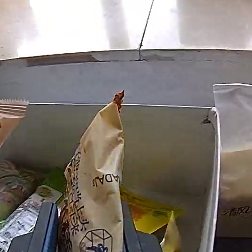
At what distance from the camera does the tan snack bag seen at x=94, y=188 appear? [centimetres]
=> Around 10 centimetres
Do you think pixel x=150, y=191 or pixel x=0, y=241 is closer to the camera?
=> Pixel x=0, y=241
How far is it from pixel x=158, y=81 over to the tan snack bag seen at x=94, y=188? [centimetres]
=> Around 24 centimetres
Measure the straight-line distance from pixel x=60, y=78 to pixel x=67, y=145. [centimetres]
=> Around 9 centimetres
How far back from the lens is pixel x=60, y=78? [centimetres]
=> Around 34 centimetres
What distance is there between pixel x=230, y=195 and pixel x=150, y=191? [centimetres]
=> Around 10 centimetres
